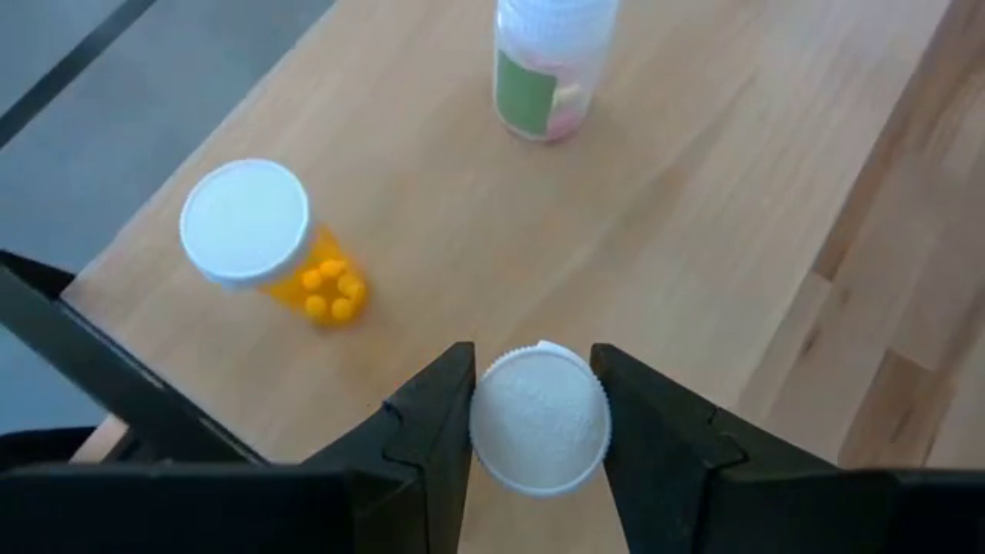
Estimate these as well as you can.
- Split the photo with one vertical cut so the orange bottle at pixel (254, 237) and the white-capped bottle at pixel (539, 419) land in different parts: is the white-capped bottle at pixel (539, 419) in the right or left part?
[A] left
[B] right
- B
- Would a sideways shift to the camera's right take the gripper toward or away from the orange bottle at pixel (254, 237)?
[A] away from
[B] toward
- A
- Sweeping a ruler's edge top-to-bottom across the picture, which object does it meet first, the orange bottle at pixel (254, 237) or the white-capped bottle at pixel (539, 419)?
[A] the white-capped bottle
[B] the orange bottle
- B
